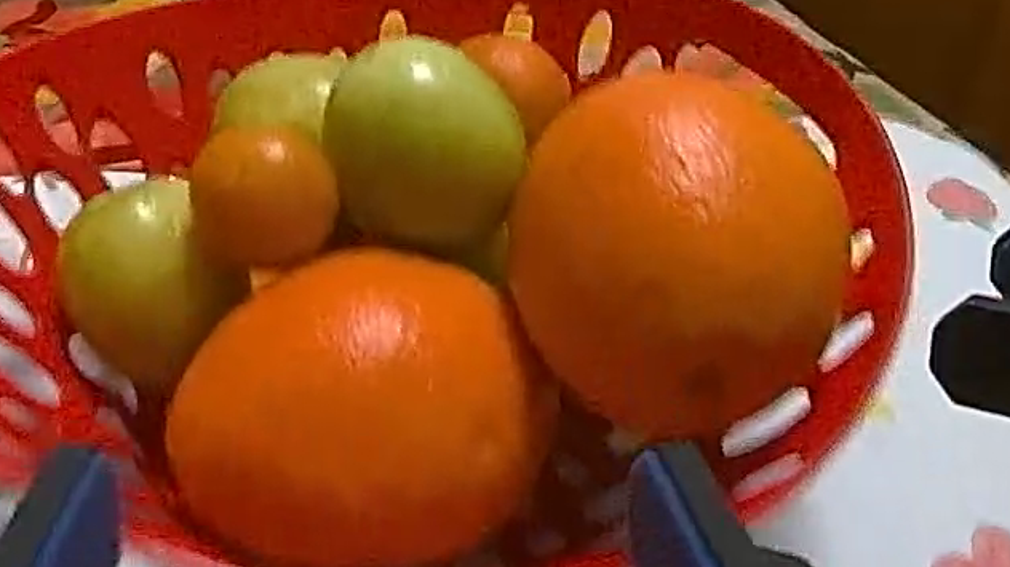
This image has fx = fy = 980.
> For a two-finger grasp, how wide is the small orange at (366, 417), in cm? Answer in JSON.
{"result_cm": 8}
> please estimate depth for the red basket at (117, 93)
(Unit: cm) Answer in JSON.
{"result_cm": 30}
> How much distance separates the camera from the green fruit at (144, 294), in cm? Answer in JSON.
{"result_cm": 23}
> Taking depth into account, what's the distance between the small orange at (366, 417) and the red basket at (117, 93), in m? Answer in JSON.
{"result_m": 0.15}
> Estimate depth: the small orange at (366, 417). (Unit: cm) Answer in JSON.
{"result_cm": 20}
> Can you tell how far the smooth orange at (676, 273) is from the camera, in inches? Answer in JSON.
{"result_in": 7}
